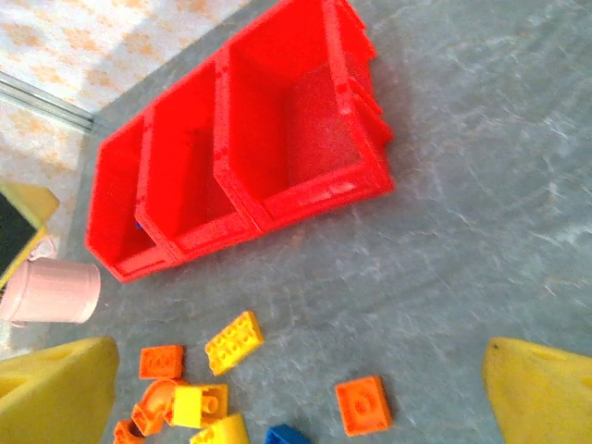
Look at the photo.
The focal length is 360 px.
Question: How far does the spot at pixel (80, 91) sit from the spot at pixel (287, 351)?
a: 70.3 centimetres
b: 429.8 centimetres
c: 128.5 centimetres
d: 235.0 centimetres
Answer: a

Question: What distance separates the spot at pixel (103, 376) from the camera?
a: 35.8 centimetres
b: 17.6 centimetres
c: 8.7 centimetres
d: 4.3 centimetres
Answer: c

Question: What distance separates the spot at pixel (379, 189) from the spot at pixel (507, 59)?
a: 55.8 centimetres
b: 6.2 centimetres
c: 26.9 centimetres
d: 13.0 centimetres
Answer: d

Question: I need to know which of the spot at pixel (567, 314) and the spot at pixel (507, 59) is farther from the camera.
a: the spot at pixel (567, 314)
b: the spot at pixel (507, 59)
Answer: b

Question: nearer the camera? the spot at pixel (80, 91) or the spot at pixel (379, 189)
a: the spot at pixel (80, 91)
b: the spot at pixel (379, 189)
Answer: b

Question: Is the spot at pixel (287, 351) or is the spot at pixel (516, 237) the farther one from the camera?
a: the spot at pixel (516, 237)
b: the spot at pixel (287, 351)
Answer: b

Question: Quick check: how far is the spot at pixel (103, 376) from the spot at pixel (567, 314)?
a: 22.6 centimetres
b: 48.8 centimetres
Answer: a

